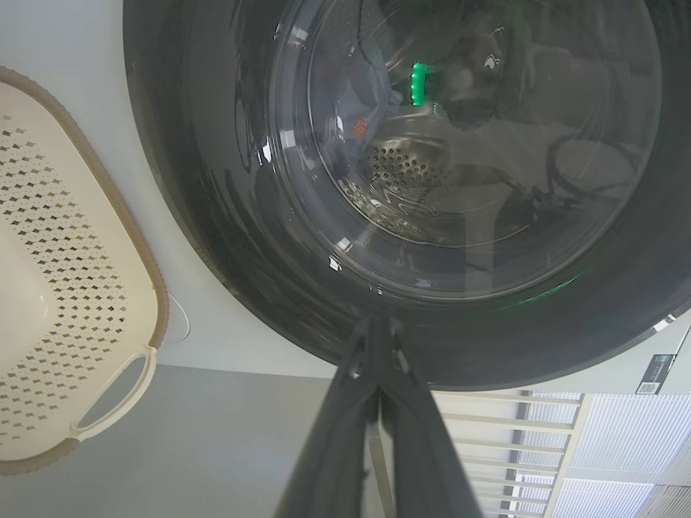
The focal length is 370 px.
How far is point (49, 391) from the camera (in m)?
0.35
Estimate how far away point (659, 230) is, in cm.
26.4
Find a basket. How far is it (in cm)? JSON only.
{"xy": [37, 304], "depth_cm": 40.3}
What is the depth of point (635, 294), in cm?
28.3
